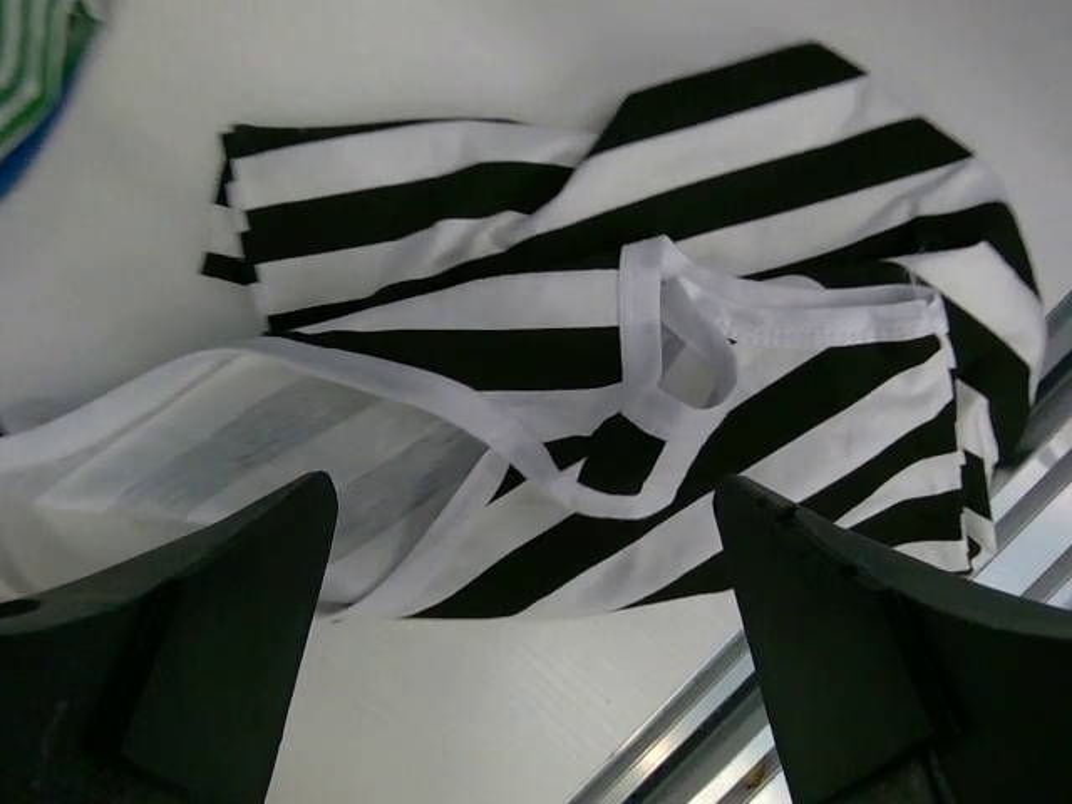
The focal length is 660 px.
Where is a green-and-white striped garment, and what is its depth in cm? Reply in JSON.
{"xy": [46, 34], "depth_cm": 22.7}
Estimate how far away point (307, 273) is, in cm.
23.8
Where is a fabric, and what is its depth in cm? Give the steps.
Location: (523, 350)
Edges: (102, 399), (1034, 290)
Size in pixels = √((1034 - 102)² + (399 - 290)²) = 938 px
Actual size ≈ 31.4 cm
Distance from the camera = focal length × actual size / size in pixels = 660 × 31.4 / 938 = 22.1 cm
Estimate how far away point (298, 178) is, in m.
0.234
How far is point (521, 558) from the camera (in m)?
0.228
